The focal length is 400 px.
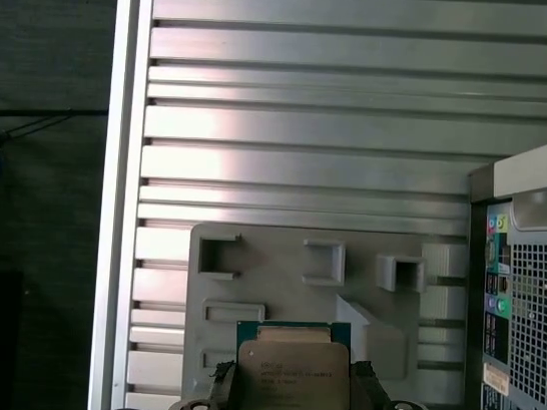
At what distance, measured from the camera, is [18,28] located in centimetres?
131.0

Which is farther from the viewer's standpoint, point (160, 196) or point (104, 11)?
point (104, 11)

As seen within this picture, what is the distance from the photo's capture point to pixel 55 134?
1.259 meters

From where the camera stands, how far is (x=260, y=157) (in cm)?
38.8

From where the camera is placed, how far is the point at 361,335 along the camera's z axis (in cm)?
23.7

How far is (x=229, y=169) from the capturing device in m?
0.387

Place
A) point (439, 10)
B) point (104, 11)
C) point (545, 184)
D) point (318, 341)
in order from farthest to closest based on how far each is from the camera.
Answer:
point (104, 11)
point (439, 10)
point (545, 184)
point (318, 341)

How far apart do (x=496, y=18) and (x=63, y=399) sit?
4.634ft

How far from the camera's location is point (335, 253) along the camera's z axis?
0.352 meters

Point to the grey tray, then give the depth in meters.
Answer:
(291,268), 0.372 meters

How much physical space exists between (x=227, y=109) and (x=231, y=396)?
1.010ft

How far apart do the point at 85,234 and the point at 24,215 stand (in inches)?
8.23

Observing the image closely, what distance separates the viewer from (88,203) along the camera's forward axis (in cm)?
123.7

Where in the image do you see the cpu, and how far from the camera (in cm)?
(293, 392), 14.9 cm

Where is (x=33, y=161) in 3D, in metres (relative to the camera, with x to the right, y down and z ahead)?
(-0.764, -0.137, 1.253)

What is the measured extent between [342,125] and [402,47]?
9.8 centimetres

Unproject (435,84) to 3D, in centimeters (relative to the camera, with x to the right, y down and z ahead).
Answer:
(15.7, -11.7, 39.0)

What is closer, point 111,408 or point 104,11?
point 111,408

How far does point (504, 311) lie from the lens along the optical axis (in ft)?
1.061

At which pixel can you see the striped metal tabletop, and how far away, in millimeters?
(301, 106), 392 millimeters
